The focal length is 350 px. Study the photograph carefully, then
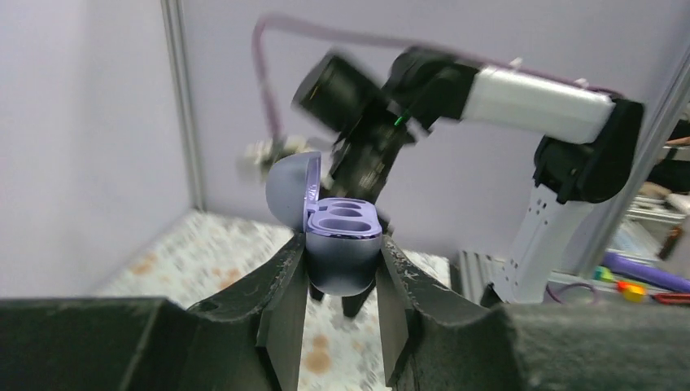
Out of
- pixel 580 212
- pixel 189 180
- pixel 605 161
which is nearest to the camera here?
pixel 605 161

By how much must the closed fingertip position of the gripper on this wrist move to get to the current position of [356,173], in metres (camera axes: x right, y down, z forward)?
(0.012, -0.044, 0.187)

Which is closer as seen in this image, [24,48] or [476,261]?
[24,48]

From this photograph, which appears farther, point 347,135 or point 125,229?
point 125,229

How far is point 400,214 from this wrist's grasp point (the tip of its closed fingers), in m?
0.76

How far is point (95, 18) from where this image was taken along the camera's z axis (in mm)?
594

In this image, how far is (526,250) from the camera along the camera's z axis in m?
0.50

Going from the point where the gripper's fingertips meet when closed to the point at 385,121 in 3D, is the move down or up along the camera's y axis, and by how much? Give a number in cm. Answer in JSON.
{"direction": "up", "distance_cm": 9.7}

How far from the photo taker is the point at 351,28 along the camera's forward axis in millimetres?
713

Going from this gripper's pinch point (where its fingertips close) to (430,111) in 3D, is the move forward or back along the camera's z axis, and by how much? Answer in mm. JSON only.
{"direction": "forward", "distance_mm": 186}

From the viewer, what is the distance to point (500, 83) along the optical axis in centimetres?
34.5

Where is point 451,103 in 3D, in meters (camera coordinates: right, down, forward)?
(0.101, -0.093, 0.338)

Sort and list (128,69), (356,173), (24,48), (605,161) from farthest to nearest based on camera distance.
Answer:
(128,69)
(24,48)
(605,161)
(356,173)

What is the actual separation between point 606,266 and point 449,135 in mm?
533

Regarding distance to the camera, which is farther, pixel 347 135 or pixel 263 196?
pixel 263 196

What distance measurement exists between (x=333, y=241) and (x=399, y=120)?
259 mm

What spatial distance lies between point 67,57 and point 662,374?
752 mm

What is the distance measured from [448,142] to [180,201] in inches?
27.50

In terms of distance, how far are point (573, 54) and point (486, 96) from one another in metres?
0.46

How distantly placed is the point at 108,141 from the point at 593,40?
934 millimetres

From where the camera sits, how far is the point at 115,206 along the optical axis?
708 millimetres

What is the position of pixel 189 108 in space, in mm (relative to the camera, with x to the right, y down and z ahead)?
(-385, -222, 855)

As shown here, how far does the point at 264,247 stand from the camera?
87.1cm

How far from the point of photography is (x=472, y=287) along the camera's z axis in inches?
31.01

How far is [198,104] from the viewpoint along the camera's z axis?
0.86 metres

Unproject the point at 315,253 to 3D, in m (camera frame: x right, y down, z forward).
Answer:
(-0.011, 0.019, 0.123)

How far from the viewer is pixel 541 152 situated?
46.5 cm
